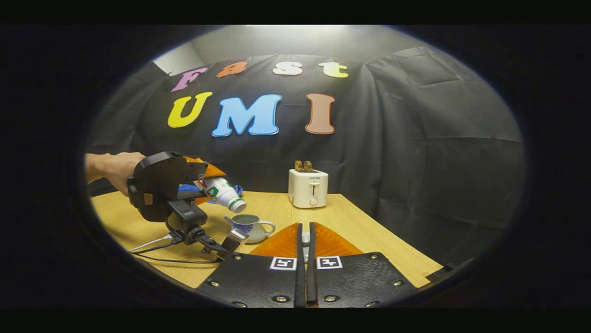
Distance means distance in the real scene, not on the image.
Question: how far point (327,210) from point (415,182)
Roughly is fine.
Answer: 384 millimetres

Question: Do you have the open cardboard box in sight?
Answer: no

Question: Range to point (269,93)? Roughly is fine.
Answer: 680 millimetres

Question: What is the depth value of the toaster? Roughly is fine.
Answer: 489 millimetres

